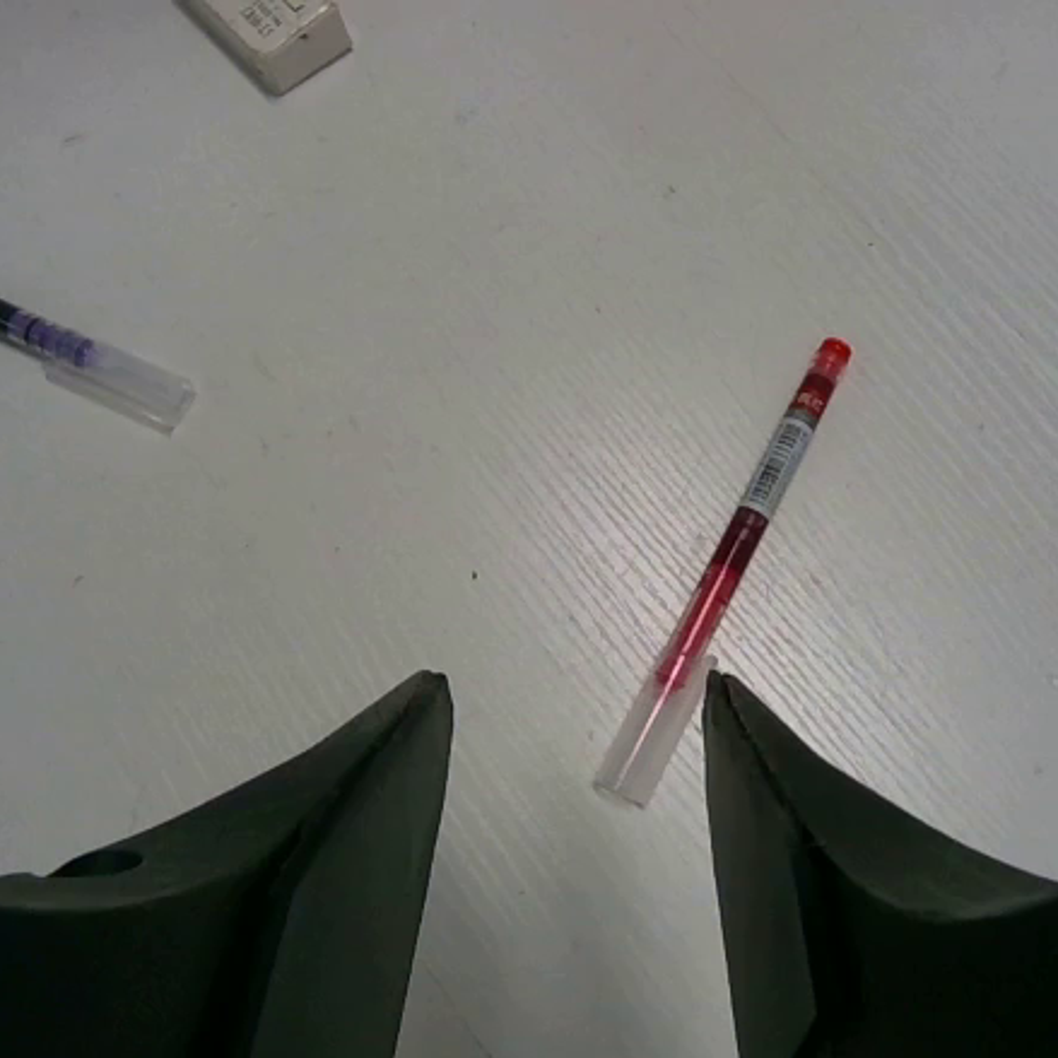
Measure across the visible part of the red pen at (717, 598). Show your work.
Real span ≈ 14.1 cm
Endpoints: (620, 794), (845, 344)
Apparent span = √((845 − 620)² + (794 − 344)²) = 503 px
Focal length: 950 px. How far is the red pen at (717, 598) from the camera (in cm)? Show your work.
Distance = focal length × real span / apparent span = 950 × 14.1 / 503 = 26.6 cm
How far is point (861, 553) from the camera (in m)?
0.262
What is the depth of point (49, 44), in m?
0.303
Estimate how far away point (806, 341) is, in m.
0.278
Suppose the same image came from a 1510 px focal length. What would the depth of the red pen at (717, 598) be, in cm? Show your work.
Distance = focal length × real span / apparent span = 1510 × 14.1 / 503 = 42.3 cm
